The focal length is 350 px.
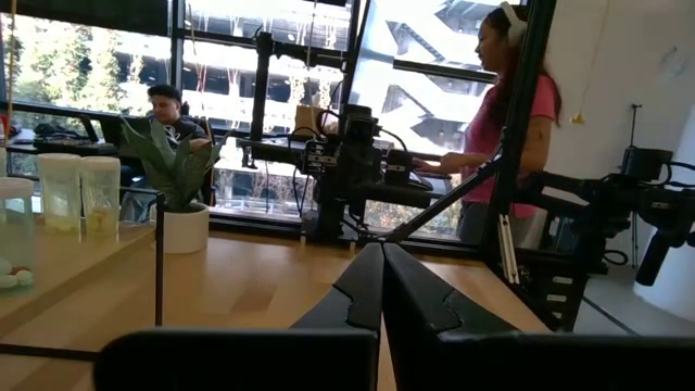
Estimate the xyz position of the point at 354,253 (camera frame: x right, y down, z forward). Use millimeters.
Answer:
(8, 115, 742)

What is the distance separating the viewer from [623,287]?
3163 mm

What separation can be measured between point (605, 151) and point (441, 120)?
1.337 meters

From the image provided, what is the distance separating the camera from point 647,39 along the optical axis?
2666mm

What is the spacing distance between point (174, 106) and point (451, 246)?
2387mm

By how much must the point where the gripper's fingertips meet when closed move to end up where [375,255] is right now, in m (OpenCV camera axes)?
(-0.004, -0.004, -0.017)

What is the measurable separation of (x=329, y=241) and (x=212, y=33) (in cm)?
317.2

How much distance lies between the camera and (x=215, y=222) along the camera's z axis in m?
0.777

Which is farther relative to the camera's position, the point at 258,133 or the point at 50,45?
the point at 50,45

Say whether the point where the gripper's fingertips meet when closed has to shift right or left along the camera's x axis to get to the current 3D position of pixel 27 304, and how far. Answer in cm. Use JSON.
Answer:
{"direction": "left", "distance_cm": 18.8}

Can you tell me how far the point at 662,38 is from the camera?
8.741 feet

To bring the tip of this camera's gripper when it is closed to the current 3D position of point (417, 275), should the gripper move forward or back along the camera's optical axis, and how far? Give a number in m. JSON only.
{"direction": "back", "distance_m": 0.030}

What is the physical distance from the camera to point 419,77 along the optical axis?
10.051 ft

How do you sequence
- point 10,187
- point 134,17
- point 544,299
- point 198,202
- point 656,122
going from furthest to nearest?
1. point 134,17
2. point 656,122
3. point 544,299
4. point 198,202
5. point 10,187

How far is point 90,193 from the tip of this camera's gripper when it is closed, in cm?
28.7

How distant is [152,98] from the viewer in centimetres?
249.7

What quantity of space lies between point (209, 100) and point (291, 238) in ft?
8.877

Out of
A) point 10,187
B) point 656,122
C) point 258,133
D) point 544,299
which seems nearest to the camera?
point 10,187

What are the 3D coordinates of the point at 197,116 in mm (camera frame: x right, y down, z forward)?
(-1228, -659, 2799)

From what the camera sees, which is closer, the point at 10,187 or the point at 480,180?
the point at 10,187

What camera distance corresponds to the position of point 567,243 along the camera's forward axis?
87.4cm

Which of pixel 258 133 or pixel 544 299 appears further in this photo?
pixel 258 133

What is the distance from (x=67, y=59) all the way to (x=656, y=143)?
192.02 inches

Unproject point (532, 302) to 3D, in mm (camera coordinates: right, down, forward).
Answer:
(318, 180, 610)

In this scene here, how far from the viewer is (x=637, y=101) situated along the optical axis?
2758 mm

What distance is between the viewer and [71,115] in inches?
95.12

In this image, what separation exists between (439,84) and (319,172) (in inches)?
108.90
